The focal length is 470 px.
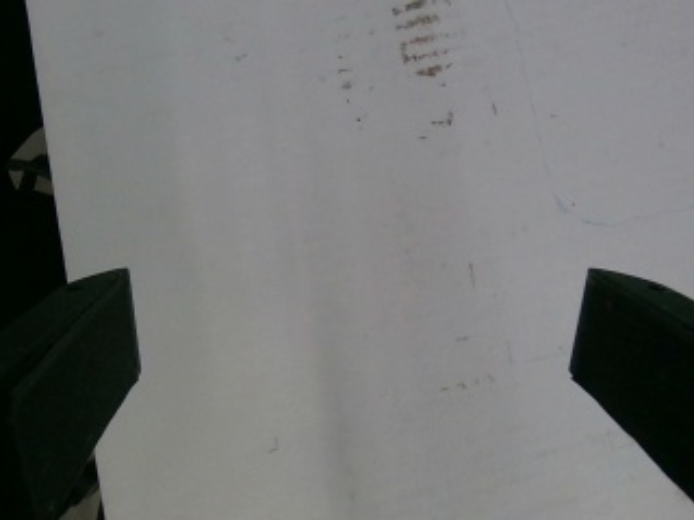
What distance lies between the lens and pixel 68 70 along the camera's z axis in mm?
271

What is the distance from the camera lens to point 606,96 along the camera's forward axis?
31.8 cm

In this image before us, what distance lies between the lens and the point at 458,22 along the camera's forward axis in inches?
12.13

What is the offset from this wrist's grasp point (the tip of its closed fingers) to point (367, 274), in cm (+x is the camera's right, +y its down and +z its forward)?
(1.2, 0.2, 17.4)

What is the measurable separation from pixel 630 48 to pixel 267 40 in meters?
0.238

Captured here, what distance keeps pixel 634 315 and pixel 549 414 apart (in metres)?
0.243

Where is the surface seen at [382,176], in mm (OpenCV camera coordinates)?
(21, -51, 293)

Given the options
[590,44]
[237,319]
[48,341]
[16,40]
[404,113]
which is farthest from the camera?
[16,40]

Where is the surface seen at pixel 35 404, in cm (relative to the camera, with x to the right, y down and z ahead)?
(-4.2, 1.9, 6.0)

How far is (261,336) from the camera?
27.6 centimetres

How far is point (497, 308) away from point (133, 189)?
232 mm

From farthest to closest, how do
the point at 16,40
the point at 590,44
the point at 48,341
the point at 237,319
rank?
1. the point at 16,40
2. the point at 590,44
3. the point at 237,319
4. the point at 48,341

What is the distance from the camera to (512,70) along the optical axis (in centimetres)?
31.1

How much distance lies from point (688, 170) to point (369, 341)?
237mm

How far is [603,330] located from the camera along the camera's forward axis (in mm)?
89

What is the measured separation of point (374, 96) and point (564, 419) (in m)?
0.231

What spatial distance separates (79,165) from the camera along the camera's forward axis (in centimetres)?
26.8

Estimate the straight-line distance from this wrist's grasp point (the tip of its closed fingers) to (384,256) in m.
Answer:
0.178

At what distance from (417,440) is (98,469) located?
0.186 m

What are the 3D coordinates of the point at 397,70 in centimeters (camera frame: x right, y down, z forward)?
(3.2, -12.0, 30.0)

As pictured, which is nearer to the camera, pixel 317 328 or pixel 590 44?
pixel 317 328

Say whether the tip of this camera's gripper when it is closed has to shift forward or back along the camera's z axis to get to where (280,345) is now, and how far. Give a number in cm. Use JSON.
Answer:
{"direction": "forward", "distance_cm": 16.4}

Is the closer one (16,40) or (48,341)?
(48,341)

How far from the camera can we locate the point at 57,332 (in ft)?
0.225

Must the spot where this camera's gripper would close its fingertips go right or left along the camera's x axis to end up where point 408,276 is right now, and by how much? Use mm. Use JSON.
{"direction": "right", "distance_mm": 37}

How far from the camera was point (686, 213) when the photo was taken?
0.319 m

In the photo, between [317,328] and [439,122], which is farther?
[439,122]
